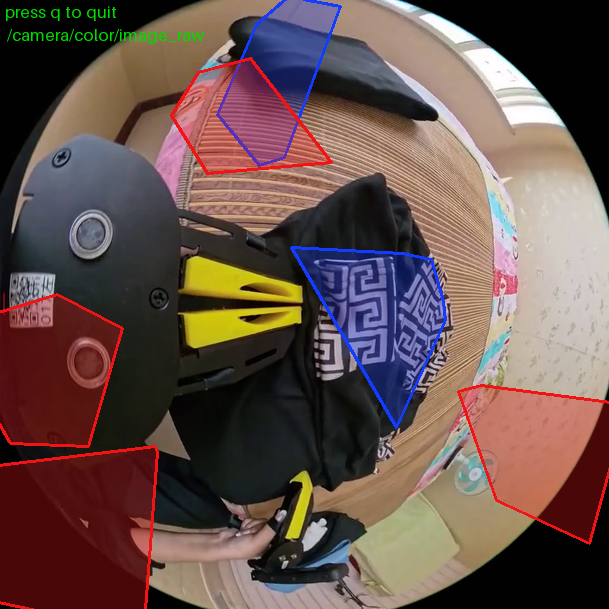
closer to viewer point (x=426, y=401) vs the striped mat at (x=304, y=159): The striped mat at (x=304, y=159).
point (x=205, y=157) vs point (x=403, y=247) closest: Point (x=205, y=157).
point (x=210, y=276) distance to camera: 2.7 in.
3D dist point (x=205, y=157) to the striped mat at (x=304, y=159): 4.2 in.
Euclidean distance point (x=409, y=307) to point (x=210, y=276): 9.7 in.
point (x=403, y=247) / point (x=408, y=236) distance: 0.6 in.
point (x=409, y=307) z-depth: 8.7 in.
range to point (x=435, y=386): 12.7 in.
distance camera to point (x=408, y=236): 7.4 in.
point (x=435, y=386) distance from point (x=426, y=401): 1.6 in.
